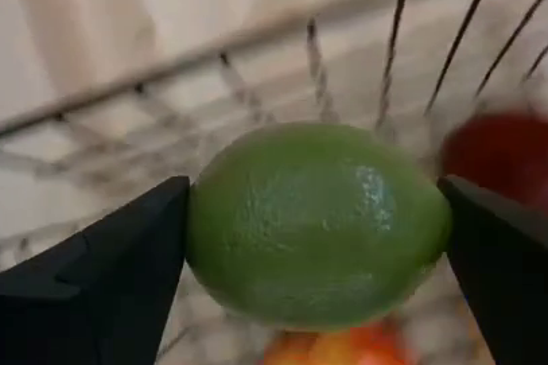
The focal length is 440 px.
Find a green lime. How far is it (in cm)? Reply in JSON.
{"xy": [315, 224], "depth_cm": 8.5}
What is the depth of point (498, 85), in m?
0.243
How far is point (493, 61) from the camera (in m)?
0.245
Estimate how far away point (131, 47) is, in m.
0.268
